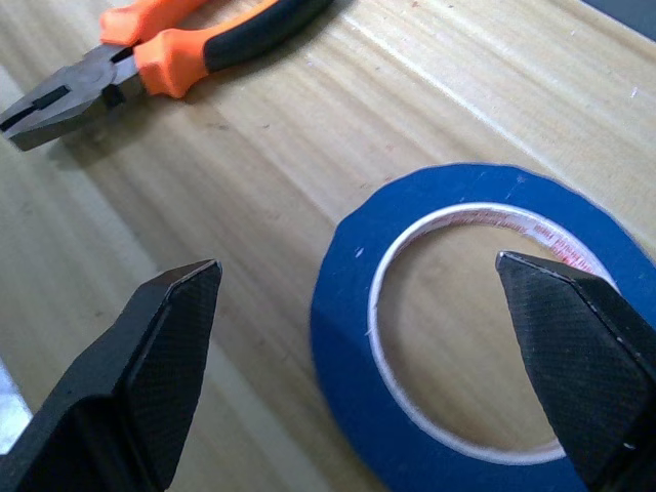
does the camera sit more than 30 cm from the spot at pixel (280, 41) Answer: no
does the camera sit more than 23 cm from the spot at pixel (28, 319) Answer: no
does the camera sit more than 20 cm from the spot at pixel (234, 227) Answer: no
